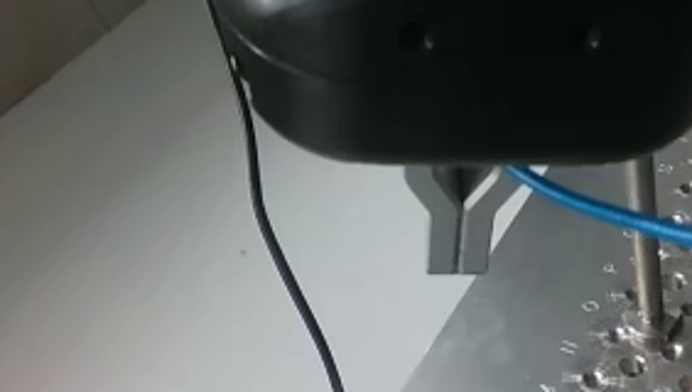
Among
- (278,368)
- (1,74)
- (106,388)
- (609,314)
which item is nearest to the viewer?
(609,314)

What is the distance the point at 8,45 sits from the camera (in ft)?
7.555

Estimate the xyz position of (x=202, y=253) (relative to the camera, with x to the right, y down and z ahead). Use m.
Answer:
(-0.287, 0.117, 1.524)

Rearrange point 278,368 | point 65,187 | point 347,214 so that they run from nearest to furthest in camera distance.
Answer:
point 278,368 < point 347,214 < point 65,187

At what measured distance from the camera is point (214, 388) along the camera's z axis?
1.238 m

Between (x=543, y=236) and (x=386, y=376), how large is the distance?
89.9cm

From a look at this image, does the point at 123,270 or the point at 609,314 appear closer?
the point at 609,314

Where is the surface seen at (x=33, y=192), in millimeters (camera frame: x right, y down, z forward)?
(-777, -8, 1936)

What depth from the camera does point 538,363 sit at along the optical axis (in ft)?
0.854

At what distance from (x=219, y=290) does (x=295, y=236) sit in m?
0.184

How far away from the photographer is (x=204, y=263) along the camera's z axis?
58.83 inches

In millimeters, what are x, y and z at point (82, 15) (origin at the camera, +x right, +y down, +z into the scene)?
(-831, -570, 2465)

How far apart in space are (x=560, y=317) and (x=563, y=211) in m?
0.057

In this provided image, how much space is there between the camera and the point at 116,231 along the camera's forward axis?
1.683 m

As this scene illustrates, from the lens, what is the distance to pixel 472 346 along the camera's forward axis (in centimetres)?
27.6

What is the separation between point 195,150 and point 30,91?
0.837 m

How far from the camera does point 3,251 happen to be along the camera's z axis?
1778 mm

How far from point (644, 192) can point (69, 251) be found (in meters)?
1.632

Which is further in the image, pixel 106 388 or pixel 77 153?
pixel 77 153

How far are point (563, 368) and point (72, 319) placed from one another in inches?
55.14

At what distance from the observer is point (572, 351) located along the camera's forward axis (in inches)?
10.19

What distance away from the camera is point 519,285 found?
0.290m

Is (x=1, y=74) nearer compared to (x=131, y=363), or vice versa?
(x=131, y=363)
